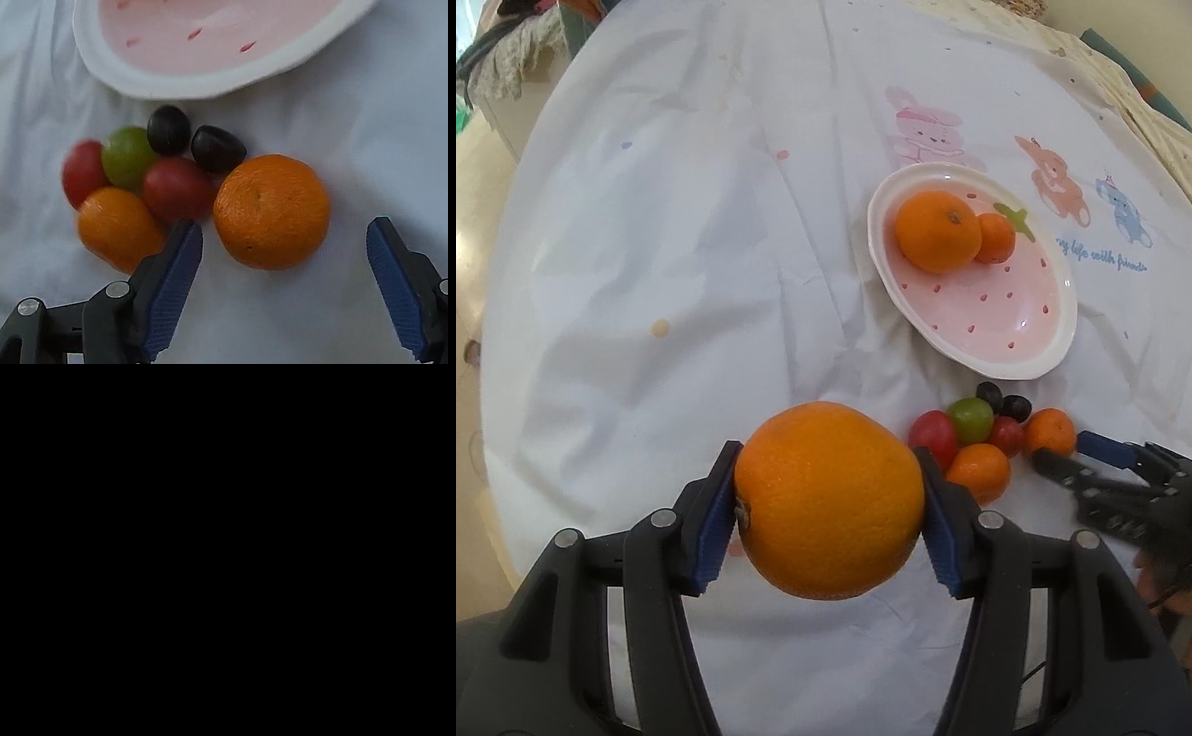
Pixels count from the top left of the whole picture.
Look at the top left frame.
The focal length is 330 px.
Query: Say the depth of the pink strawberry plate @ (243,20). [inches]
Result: 5.8 in
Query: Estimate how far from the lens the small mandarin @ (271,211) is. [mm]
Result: 106 mm
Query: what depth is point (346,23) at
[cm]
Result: 10.3 cm
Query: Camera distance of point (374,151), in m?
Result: 0.112 m
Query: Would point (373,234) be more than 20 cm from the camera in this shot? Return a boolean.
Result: false
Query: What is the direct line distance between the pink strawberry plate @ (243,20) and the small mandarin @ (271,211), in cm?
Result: 9.8 cm
